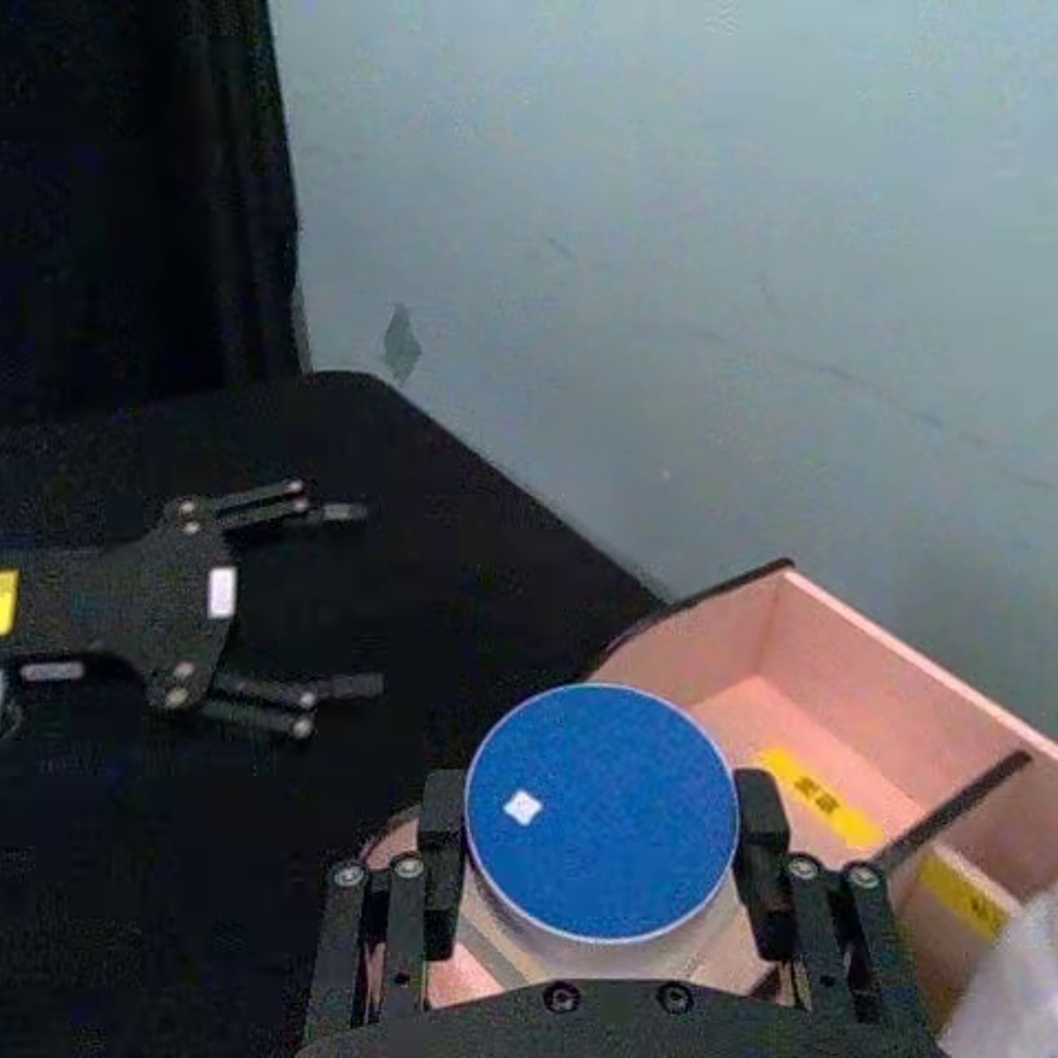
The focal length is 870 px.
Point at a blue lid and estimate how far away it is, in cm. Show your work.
Position in the image: (600, 794)
Endpoints: (466, 814), (737, 814)
Span in the image = 737 - 466 = 271 px
Actual span ≈ 4.7 cm
Distance from the camera = focal length · actual span / span in the image = 870 · 4.7 / 271 = 15.1 cm
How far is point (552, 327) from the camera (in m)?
0.574
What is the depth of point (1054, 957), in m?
0.176
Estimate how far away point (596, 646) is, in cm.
51.0
